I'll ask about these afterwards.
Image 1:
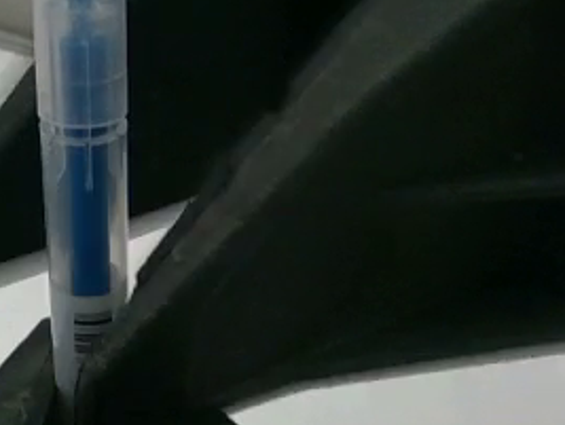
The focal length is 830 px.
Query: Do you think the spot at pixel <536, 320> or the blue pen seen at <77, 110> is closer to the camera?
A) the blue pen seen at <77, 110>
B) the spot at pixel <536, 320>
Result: A
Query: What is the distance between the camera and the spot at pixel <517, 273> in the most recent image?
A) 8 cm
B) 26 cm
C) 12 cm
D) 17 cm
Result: C
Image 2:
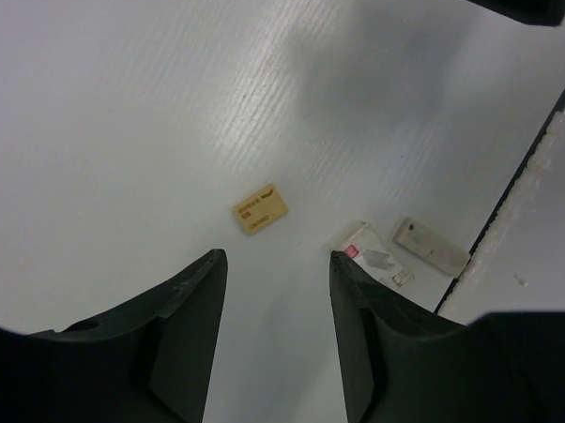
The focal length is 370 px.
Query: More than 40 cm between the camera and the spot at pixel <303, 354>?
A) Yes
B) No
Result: B
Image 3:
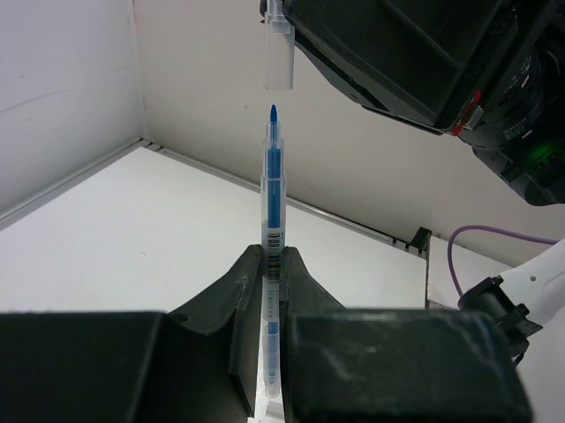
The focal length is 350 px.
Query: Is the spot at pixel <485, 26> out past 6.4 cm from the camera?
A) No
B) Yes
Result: B
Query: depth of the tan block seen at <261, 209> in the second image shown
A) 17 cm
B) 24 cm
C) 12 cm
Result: B
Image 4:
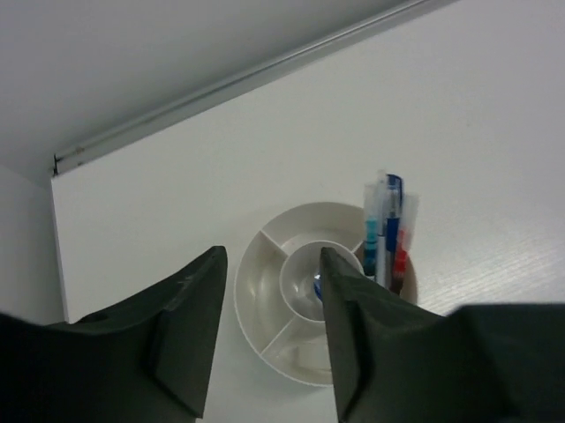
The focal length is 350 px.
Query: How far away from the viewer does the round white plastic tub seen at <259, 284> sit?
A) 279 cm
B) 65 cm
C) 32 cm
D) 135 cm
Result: C
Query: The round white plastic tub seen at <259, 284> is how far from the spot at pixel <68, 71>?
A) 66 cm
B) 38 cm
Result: B
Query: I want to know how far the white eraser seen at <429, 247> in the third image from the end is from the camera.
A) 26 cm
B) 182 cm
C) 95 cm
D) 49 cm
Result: A
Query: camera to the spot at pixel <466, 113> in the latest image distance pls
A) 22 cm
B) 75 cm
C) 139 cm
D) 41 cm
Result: D
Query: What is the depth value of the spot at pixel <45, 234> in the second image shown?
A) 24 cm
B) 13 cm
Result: A
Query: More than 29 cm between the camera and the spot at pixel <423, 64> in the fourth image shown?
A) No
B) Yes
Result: B
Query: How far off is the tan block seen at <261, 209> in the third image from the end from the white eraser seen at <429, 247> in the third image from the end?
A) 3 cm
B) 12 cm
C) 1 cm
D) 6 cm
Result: B
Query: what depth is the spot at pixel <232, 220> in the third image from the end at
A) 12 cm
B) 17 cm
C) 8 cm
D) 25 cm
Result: D
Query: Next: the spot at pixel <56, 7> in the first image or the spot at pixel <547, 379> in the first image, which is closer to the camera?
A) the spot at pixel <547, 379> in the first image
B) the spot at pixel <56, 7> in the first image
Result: B
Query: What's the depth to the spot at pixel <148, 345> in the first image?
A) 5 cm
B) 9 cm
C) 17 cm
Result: B
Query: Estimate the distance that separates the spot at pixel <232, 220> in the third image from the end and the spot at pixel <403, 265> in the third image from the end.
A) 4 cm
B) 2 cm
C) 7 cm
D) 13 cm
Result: D
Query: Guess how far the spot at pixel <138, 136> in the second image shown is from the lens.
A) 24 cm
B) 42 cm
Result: A
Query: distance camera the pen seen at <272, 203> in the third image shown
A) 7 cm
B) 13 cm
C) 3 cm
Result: B
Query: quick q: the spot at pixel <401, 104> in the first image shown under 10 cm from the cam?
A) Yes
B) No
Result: A
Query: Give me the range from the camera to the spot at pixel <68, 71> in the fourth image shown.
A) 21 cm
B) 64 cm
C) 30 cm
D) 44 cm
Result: D
